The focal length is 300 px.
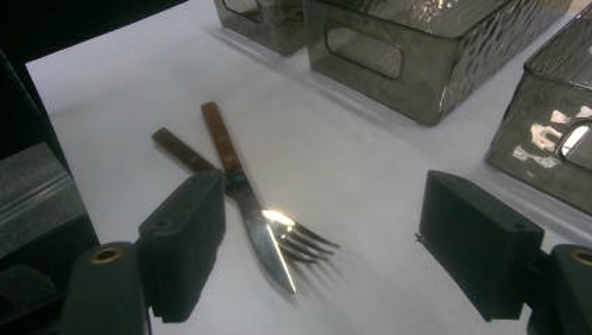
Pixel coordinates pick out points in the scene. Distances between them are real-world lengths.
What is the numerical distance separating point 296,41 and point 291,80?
0.059 meters

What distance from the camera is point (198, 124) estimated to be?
0.290 meters

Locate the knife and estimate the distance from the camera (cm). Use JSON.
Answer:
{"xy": [246, 201], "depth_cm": 22.1}

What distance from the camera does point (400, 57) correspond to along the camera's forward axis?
231 mm

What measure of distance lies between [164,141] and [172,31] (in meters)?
0.248

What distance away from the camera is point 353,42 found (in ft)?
0.836

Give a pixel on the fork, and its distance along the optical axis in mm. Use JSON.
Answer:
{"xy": [298, 240], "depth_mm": 198}

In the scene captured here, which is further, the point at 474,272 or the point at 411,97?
the point at 411,97

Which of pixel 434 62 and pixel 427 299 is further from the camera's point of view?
pixel 434 62

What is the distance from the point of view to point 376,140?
24.7 centimetres

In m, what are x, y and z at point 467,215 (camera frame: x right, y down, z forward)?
(0.044, 0.012, 0.078)

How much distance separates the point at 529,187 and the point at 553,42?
0.090 m

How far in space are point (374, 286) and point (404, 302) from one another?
17 millimetres

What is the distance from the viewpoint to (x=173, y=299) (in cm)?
6.8

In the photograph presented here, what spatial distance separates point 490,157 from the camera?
0.695 ft

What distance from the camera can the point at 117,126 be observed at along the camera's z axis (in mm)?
306

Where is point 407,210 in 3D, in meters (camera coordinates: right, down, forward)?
(0.075, 0.028, 0.203)

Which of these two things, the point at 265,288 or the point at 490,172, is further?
the point at 490,172

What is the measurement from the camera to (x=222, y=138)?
0.846ft
